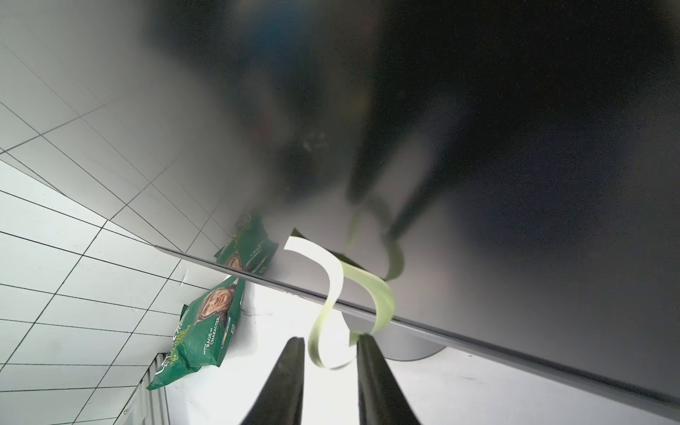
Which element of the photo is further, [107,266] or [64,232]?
[107,266]

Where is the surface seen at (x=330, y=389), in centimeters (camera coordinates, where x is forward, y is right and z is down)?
(34.3, 0.0, 23.8)

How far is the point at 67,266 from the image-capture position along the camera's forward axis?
47.1 cm

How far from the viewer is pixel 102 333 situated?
1.787 feet

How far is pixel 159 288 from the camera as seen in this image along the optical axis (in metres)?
0.60

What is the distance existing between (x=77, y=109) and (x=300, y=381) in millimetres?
133

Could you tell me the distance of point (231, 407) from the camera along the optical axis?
1.408 feet

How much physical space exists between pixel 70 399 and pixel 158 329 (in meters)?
0.20

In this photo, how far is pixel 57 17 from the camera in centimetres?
6.1

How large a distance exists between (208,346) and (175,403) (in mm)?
208

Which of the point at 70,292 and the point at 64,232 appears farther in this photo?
the point at 70,292

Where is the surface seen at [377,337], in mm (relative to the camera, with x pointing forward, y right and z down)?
(326, 63, 159)

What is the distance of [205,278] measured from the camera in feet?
2.19

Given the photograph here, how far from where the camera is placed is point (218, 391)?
46.4cm

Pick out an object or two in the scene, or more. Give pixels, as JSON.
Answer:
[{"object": "note", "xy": [334, 275]}]

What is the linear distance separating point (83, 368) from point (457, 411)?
0.77m

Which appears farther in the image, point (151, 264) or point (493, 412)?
point (151, 264)

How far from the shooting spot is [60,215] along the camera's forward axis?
44.5 centimetres
